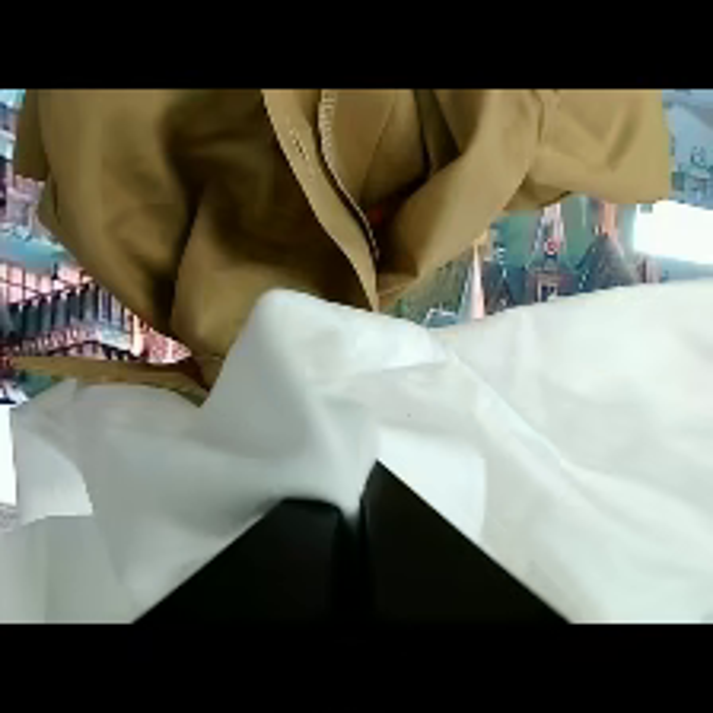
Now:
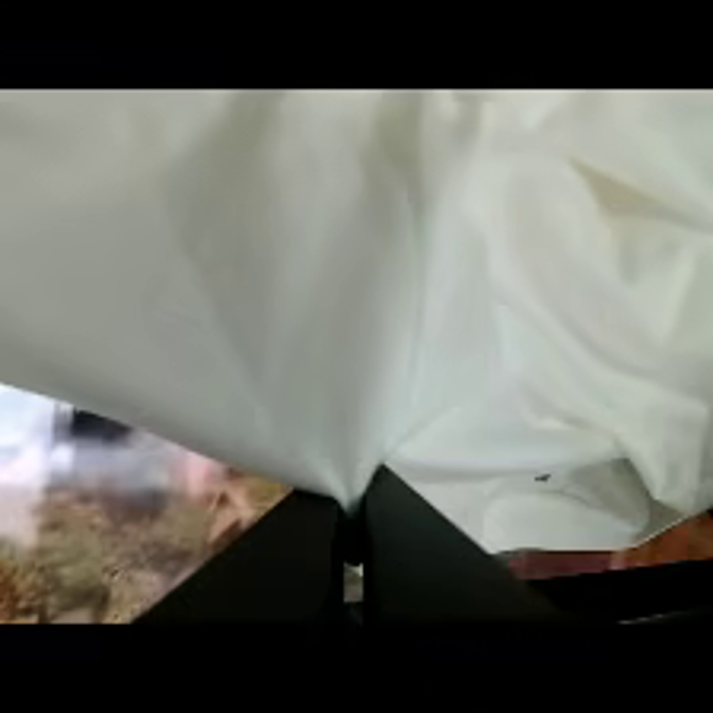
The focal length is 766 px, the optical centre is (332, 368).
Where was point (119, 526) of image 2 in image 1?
out of view
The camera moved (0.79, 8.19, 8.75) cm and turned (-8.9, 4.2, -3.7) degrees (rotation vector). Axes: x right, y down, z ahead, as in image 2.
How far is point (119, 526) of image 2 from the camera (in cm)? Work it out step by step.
Same point in image 1: out of view, so can't triangulate
Depth by eye ≈ 30.5 cm
